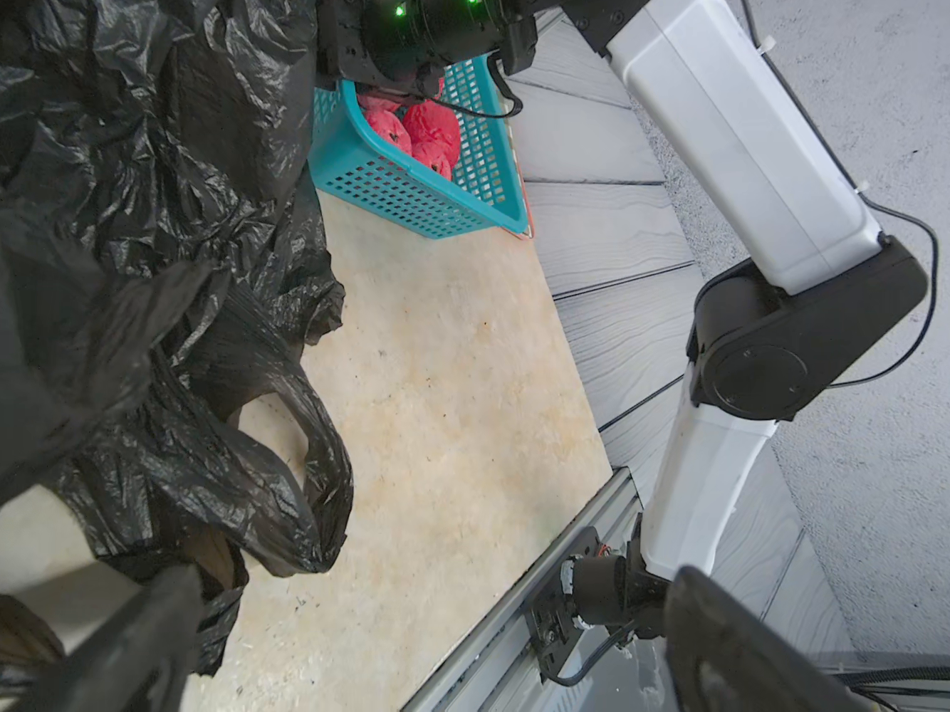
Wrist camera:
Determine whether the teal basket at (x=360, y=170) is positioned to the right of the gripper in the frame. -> no
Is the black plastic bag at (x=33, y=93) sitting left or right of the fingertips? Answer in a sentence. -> For alignment with the black plastic bag at (x=33, y=93), the direction of travel is left.
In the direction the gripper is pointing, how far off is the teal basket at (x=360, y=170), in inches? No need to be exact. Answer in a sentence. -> The forward distance from the fingertips along the approach axis to the teal basket at (x=360, y=170) is 13 inches.
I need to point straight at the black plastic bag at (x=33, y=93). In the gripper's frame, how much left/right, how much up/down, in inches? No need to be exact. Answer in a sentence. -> The sideways and vertical offset from the gripper's axis to the black plastic bag at (x=33, y=93) is 6 inches to the left and 3 inches up.
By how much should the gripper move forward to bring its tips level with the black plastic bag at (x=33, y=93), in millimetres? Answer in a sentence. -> The gripper's remaining advance to be level with the black plastic bag at (x=33, y=93) is 161 millimetres.
